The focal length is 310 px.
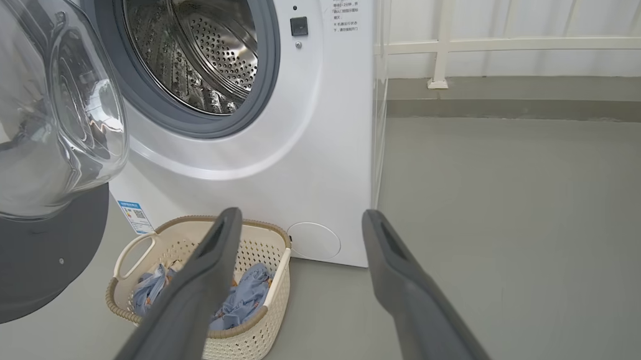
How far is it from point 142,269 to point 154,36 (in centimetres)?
42.8

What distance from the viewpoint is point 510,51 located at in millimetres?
1158

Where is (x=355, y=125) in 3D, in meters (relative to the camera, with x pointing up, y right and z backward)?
(0.074, 0.045, -0.418)

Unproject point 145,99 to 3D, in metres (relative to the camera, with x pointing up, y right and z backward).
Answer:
(0.140, -0.305, -0.503)

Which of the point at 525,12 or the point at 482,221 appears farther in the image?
the point at 525,12

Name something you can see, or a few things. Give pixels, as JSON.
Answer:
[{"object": "washing machine door", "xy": [0, 87]}]

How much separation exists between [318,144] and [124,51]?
0.368m

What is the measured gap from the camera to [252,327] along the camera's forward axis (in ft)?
1.304

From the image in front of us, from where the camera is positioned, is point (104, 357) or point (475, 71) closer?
point (104, 357)

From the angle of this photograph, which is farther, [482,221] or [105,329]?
[482,221]

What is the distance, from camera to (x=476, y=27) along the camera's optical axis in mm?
1089

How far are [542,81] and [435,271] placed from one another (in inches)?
37.93

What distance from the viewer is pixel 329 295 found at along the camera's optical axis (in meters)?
0.577

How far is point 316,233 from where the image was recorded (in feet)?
1.863

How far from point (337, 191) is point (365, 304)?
215 mm

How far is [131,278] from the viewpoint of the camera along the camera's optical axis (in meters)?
0.499

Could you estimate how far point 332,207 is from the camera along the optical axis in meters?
0.521

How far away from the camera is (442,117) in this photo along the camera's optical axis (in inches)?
45.02
